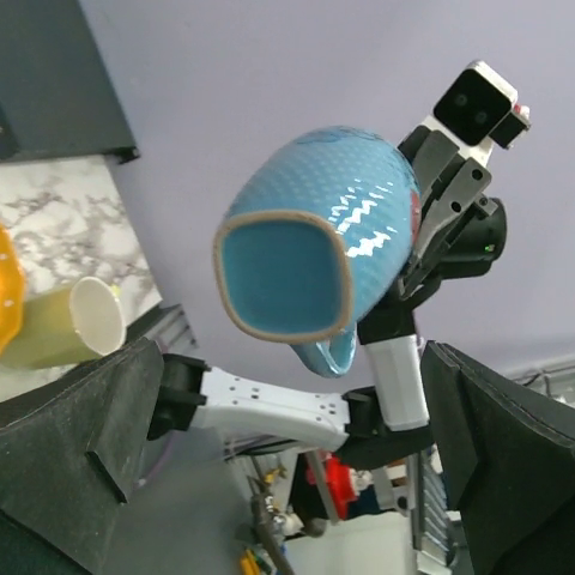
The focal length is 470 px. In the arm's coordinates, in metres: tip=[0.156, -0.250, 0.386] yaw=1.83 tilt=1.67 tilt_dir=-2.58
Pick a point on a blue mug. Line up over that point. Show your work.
Blue mug: at (313, 242)
Where the gripper would land: left of the image
Error right in the image ~ -0.023 m, after correcting for the viewing angle (in raw pixels, the point is right of the landing spot)
Error up in the image ~ 0.023 m
Image right, in the arm's axes = (cos(yaw), sin(yaw)) = (cos(1.83), sin(1.83)) = (-0.256, 0.967)
Image up, in the arm's axes = (-sin(yaw), cos(yaw)) = (-0.967, -0.256)
Move = error right * image right + error up * image up = -0.023 * (-0.256, 0.967) + 0.023 * (-0.967, -0.256) = (-0.016, -0.028) m
Goal = tip + move = (0.156, -0.250) + (-0.016, -0.028) = (0.140, -0.278) m
Length of the move = sqrt((-0.016)**2 + (-0.028)**2) = 0.032 m
Already lined up (within 0.02 m)? 0.032 >= 0.02, so no
